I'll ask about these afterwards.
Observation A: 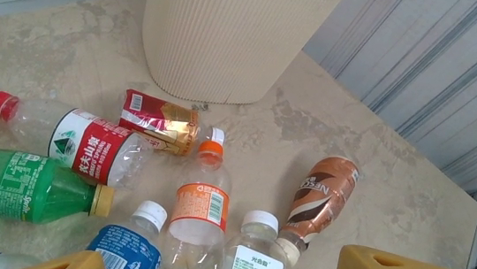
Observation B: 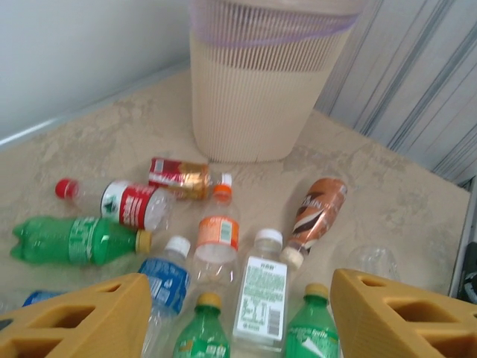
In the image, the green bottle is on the left.
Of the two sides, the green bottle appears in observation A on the left.
